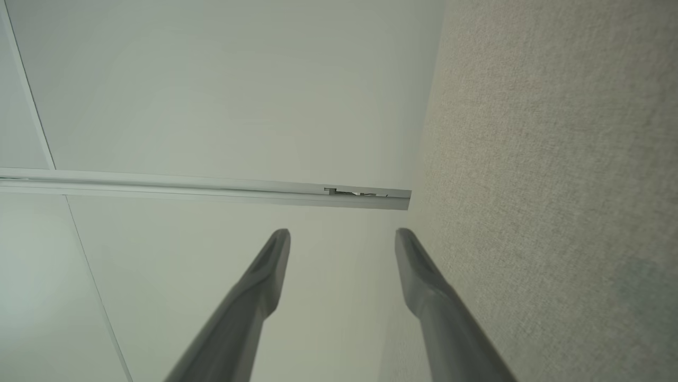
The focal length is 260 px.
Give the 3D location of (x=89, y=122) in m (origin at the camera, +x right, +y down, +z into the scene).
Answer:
(-0.642, -0.229, 0.651)

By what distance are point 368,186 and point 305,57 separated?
1.193ft

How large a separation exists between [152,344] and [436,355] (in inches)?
48.04

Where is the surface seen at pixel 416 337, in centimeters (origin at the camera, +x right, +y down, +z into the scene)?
(9.9, 16.0, 33.0)

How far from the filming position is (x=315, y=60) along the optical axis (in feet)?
2.04

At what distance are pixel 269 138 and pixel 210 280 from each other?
51.1 centimetres

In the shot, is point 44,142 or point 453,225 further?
point 44,142

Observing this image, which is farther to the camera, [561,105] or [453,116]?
[453,116]

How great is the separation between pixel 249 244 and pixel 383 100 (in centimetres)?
57.0

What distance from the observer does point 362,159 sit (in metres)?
0.72

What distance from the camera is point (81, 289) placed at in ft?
2.79

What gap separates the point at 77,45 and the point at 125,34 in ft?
0.41

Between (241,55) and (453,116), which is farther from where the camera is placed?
(241,55)

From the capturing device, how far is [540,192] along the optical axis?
157mm

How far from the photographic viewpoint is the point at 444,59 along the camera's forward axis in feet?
1.05

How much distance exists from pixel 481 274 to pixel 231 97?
0.67 metres

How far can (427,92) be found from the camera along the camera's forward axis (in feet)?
2.16

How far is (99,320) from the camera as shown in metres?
0.90

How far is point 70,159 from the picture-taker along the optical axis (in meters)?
0.69

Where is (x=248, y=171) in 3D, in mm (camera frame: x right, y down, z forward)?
(-248, -110, 719)

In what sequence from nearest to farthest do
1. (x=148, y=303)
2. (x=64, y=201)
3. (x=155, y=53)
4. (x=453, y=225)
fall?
(x=453, y=225) < (x=155, y=53) < (x=64, y=201) < (x=148, y=303)

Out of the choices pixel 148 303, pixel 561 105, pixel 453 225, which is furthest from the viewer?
pixel 148 303

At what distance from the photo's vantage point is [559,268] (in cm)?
14.1
